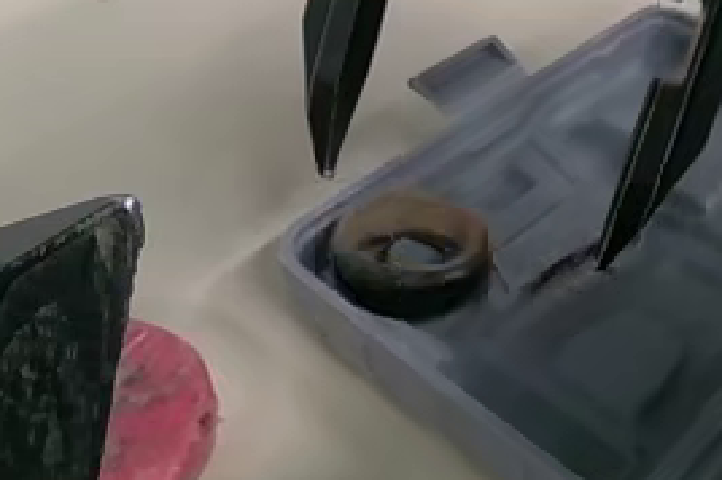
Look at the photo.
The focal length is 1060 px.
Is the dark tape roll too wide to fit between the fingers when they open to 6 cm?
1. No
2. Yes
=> 1. No
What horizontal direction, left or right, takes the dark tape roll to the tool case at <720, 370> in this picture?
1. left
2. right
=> 2. right
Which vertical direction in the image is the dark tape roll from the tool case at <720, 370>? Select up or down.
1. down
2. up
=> 2. up
